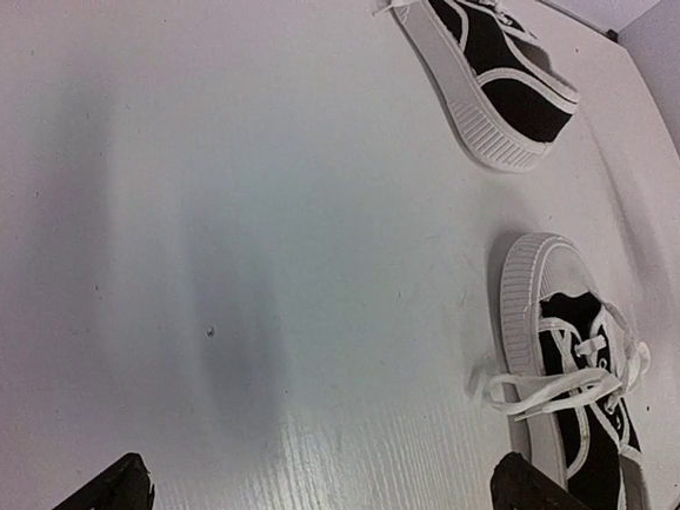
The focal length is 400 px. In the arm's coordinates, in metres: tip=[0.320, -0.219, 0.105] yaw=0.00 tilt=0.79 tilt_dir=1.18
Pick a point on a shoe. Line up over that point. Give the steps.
Shoe: at (508, 105)
Spot straight below the gripper: (251, 431)
Error right in the picture ≈ 0.151 m
Error up in the picture ≈ 0.201 m
Picture right, in the arm's axes = (cos(yaw), sin(yaw)) = (cos(0.00), sin(0.00)) = (1.000, 0.000)
Picture up, in the arm's axes = (-sin(yaw), cos(yaw)) = (0.000, 1.000)
Move = error right × picture right + error up × picture up = 0.151 × (1.000, 0.000) + 0.201 × (0.000, 1.000) = (0.151, 0.201) m
New position = tip + move = (0.320, -0.219) + (0.151, 0.201) = (0.471, -0.018) m
Length of the move = √(0.151² + 0.201²) = 0.251 m
Lined up before moving (within 0.02 m)? 0.251 ≥ 0.02, so no
